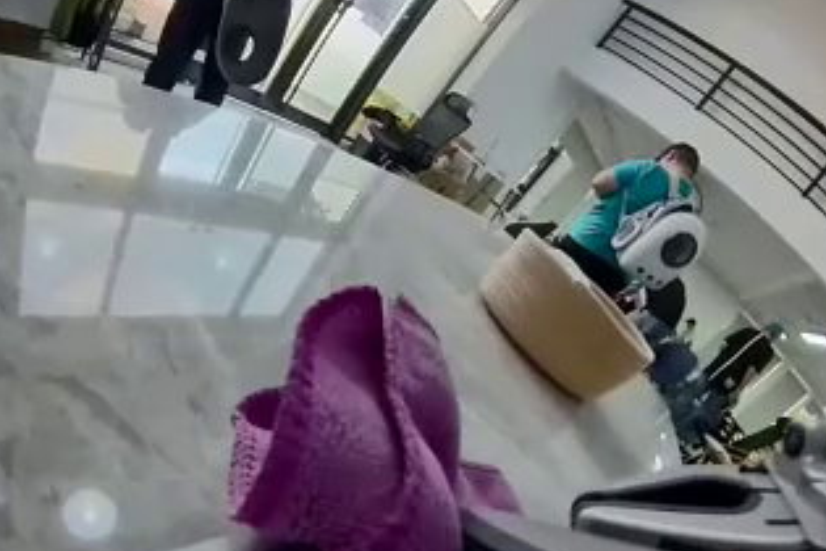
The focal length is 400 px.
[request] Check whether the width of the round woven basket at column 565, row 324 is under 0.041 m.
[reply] Nope.
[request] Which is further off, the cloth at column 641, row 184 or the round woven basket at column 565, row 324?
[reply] The cloth lies farther out.
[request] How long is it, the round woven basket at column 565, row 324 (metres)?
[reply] Around 0.195 m, longest side.
